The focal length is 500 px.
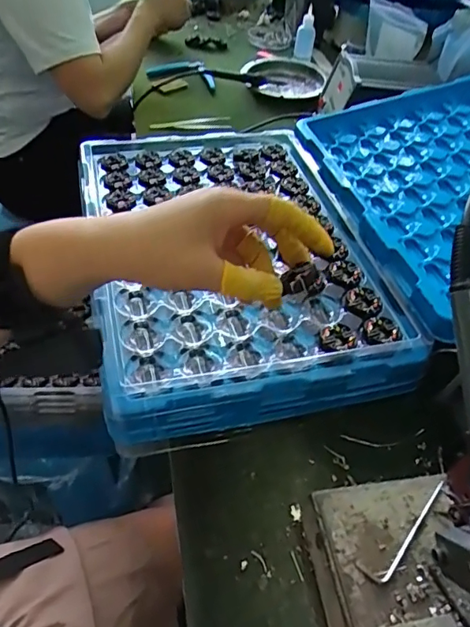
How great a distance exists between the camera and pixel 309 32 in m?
0.957

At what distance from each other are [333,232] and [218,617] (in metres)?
0.359

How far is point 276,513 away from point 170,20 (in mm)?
878

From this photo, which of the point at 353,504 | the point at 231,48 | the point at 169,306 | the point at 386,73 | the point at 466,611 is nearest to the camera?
the point at 466,611

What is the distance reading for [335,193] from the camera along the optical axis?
562 mm

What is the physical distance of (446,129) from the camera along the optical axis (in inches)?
24.61

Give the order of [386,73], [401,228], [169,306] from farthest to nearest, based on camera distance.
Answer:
[386,73] > [401,228] > [169,306]

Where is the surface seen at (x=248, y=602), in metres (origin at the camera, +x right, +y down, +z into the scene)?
(0.009, 0.195, 0.338)

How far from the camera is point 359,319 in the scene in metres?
0.440

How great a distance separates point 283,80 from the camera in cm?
90.0

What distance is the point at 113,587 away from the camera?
53.0 cm

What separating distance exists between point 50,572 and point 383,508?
0.366 meters

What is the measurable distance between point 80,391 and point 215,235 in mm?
398

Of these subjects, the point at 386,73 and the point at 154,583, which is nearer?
the point at 154,583

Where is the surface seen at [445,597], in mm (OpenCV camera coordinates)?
(127, 170, 302)

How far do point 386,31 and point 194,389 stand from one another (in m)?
0.781

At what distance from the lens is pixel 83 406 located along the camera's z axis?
63.4 cm

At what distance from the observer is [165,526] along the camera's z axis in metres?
0.630

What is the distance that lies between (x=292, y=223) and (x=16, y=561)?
456 mm

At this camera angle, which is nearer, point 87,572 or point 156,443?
point 156,443

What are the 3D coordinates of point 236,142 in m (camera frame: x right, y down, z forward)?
(0.001, -0.210, 0.619)

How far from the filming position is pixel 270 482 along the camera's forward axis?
39.8cm

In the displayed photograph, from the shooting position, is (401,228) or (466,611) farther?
(401,228)
